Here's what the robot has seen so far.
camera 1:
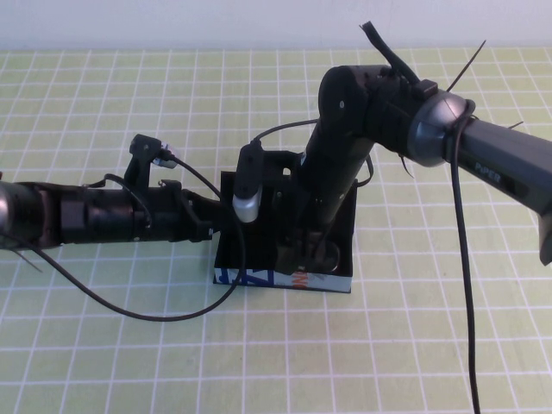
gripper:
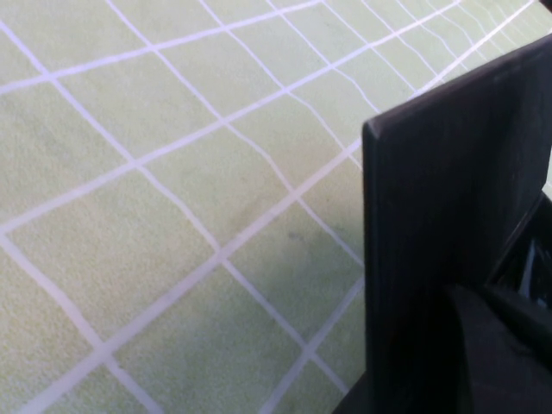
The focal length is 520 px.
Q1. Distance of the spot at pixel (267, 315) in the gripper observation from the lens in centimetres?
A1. about 15.8 centimeters

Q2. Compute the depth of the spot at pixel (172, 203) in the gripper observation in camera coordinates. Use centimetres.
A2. about 16.1 centimeters

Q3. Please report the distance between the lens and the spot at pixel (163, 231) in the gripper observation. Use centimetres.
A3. about 15.3 centimeters

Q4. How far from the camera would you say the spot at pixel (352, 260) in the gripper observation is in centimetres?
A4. about 19.1 centimeters

